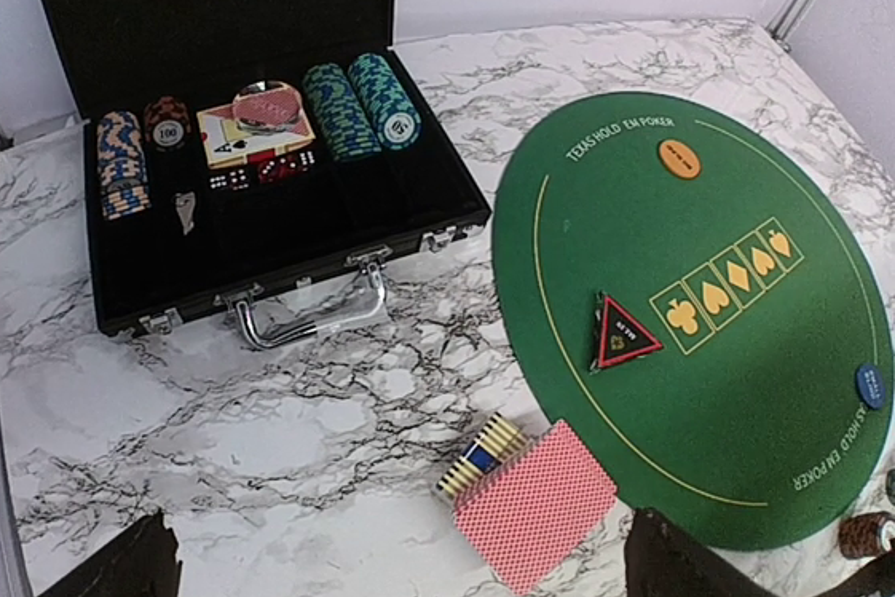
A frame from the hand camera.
the dark triangular marker @ (624, 339) camera range = 0.38 m
the green felt offset from gripper (L/R) = Right by 0.28 m
the green felt forward separation from the fingertips along the approach axis = 0.21 m
the dark triangular marker @ (624, 339) left/right of gripper = Right
